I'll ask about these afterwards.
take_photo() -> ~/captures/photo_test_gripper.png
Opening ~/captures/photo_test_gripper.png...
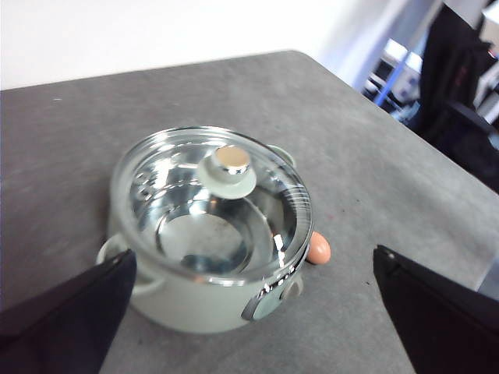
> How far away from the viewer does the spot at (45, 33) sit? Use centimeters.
61.5 centimetres.
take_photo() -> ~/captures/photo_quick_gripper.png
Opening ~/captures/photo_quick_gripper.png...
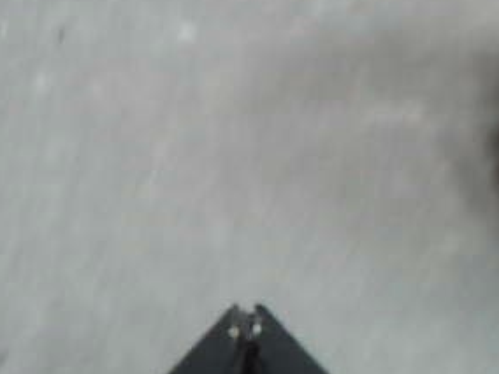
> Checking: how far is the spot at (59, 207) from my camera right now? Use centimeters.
35.1 centimetres.
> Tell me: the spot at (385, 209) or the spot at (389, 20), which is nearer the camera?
The spot at (385, 209).
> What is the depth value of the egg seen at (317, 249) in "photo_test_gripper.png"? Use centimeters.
54.8 centimetres.
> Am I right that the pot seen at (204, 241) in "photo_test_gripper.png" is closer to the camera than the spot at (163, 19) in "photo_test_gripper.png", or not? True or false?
True.
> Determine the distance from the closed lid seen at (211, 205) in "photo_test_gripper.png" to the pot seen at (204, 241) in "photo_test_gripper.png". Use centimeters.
5.5 centimetres.
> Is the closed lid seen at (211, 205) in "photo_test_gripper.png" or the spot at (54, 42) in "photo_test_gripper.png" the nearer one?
The closed lid seen at (211, 205) in "photo_test_gripper.png".
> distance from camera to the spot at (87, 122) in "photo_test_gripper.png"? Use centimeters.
63.8 centimetres.
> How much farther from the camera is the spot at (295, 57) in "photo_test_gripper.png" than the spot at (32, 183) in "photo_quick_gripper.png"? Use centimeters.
71.9 centimetres.
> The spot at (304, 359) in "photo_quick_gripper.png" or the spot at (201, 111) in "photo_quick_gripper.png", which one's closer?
The spot at (304, 359) in "photo_quick_gripper.png".
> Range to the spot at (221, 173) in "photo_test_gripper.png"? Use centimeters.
37.9 centimetres.
